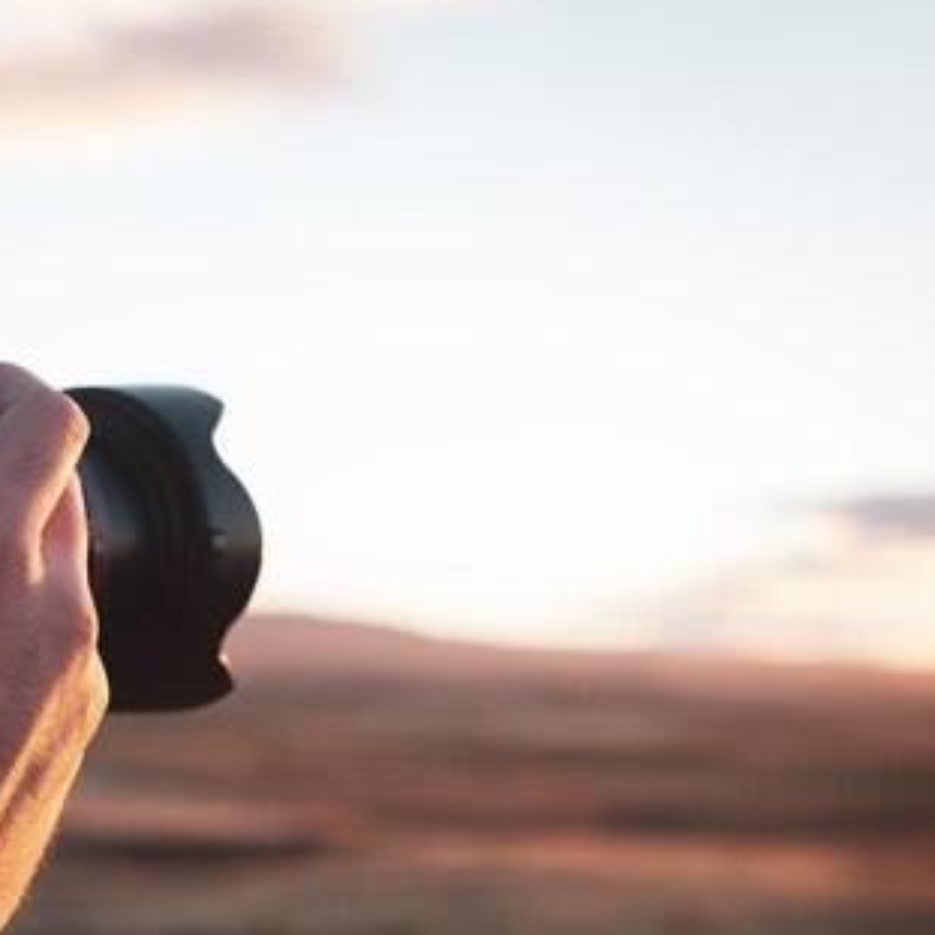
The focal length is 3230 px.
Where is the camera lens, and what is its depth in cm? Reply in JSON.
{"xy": [163, 545], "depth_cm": 88.0}
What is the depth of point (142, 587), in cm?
86.8
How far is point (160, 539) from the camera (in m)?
0.879
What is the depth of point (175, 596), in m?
0.878
